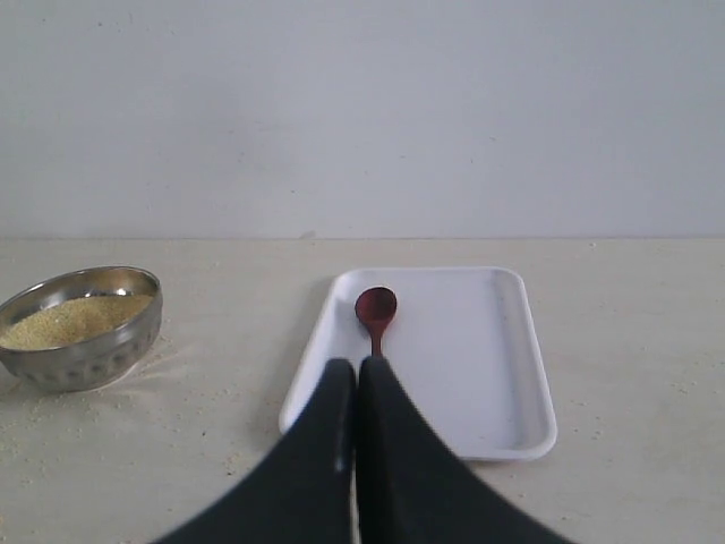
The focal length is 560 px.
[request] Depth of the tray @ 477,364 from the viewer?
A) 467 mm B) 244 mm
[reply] A
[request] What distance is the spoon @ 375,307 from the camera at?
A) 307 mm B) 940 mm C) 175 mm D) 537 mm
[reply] D
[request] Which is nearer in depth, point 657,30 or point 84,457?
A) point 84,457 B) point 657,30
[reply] A
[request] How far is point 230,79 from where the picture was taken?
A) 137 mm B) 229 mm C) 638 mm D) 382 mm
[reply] C
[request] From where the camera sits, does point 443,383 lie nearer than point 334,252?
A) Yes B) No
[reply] A
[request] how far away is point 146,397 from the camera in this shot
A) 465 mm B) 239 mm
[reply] A
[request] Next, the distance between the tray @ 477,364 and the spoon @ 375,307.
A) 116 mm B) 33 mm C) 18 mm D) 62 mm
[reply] A
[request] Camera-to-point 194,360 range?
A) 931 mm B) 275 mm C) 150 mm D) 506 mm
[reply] D
